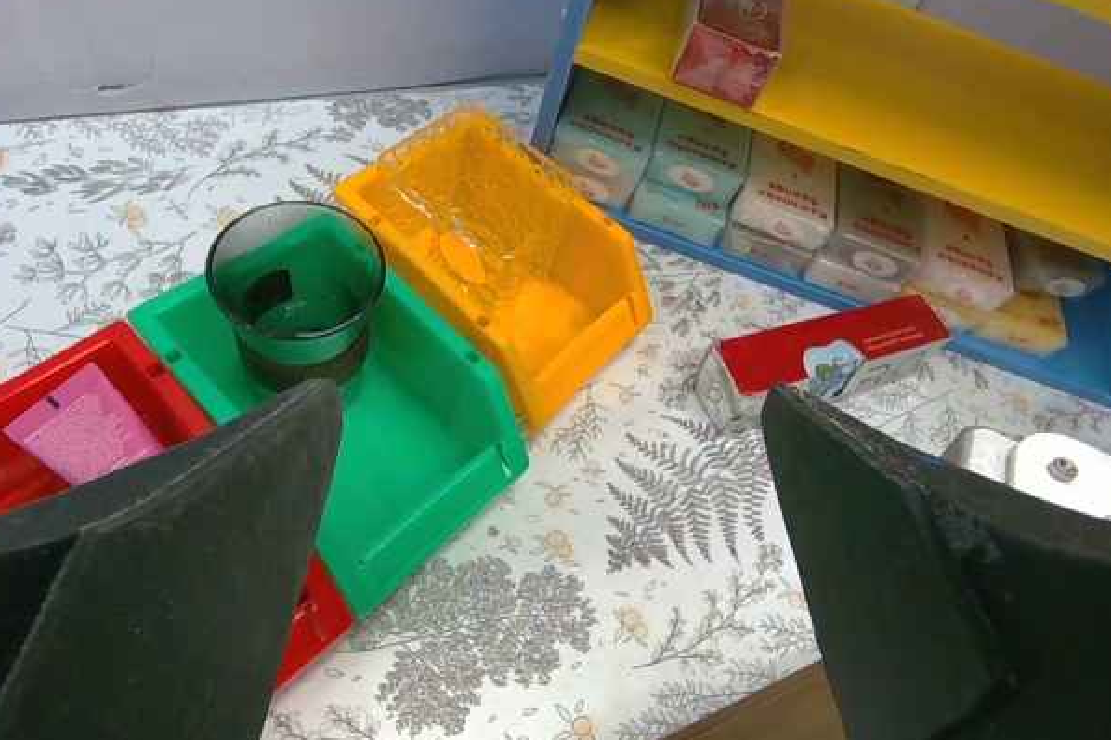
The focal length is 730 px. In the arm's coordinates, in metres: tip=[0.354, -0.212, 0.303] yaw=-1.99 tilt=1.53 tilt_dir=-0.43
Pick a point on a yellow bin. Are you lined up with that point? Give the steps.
Yellow bin: at (560, 317)
Going straight down, the gripper lands at: (415, 672)
Offset right in the picture ≈ 0.070 m
Offset up in the picture ≈ 0.227 m
Picture right, in the arm's axes = (cos(yaw), sin(yaw)) = (cos(-1.99), sin(-1.99)) = (-0.407, -0.913)
Picture up, in the arm's axes = (-sin(yaw), cos(yaw)) = (0.913, -0.407)
Move = offset right × picture right + offset up × picture up = 0.070 × (-0.407, -0.913) + 0.227 × (0.913, -0.407) = (0.179, -0.156) m
Goal = tip + move = (0.354, -0.212) + (0.179, -0.156) = (0.533, -0.368) m
Length of the move = √(0.179² + (-0.156)²) = 0.237 m
Lined up (within 0.02 m)? 0.237 ≥ 0.02, so no
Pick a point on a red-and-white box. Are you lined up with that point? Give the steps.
Red-and-white box: at (853, 352)
Going straight down, the gripper lands at: (415, 672)
Offset right in the picture ≈ 0.262 m
Offset up in the picture ≈ 0.201 m
Picture right, in the arm's axes = (cos(yaw), sin(yaw)) = (cos(-1.99), sin(-1.99)) = (-0.407, -0.913)
Picture up, in the arm's axes = (-sin(yaw), cos(yaw)) = (0.913, -0.407)
Move = offset right × picture right + offset up × picture up = 0.262 × (-0.407, -0.913) + 0.201 × (0.913, -0.407) = (0.077, -0.321) m
Goal = tip + move = (0.354, -0.212) + (0.077, -0.321) = (0.431, -0.533) m
Length of the move = √(0.077² + (-0.321)²) = 0.330 m
Lined up (within 0.02 m)? 0.330 ≥ 0.02, so no
